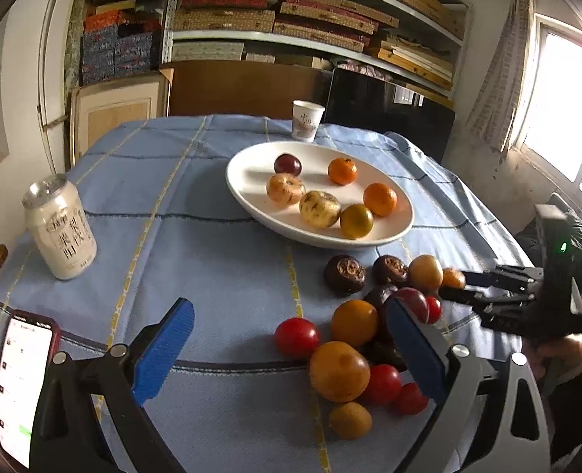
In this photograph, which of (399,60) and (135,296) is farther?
(399,60)

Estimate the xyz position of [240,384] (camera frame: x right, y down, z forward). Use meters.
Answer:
(-0.035, 0.104, 0.143)

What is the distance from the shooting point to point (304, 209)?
25.4 centimetres

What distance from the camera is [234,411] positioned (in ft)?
0.415

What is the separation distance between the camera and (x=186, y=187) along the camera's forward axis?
0.994ft

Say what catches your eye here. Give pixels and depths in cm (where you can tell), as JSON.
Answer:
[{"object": "white plate", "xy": [254, 161], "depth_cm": 34.4}, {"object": "white drink can", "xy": [60, 227]}, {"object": "phone", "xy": [19, 387]}, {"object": "paper cup", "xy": [307, 120], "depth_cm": 47.9}]

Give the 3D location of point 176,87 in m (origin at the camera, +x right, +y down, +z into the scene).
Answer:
(-0.605, -0.791, 0.990)

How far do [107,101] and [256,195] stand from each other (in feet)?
4.217

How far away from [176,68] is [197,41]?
19.7cm

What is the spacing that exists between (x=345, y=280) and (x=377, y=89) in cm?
133.4

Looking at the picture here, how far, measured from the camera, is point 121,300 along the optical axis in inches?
6.55

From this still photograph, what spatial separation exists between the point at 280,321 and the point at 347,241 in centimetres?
9.3

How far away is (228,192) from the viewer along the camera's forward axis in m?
0.310

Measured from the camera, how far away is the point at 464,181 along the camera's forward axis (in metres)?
1.358

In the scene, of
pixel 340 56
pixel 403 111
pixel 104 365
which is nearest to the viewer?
pixel 104 365

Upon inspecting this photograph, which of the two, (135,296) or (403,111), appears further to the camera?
(403,111)

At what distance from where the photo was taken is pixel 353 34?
101.4 centimetres

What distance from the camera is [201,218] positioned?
26.3 cm
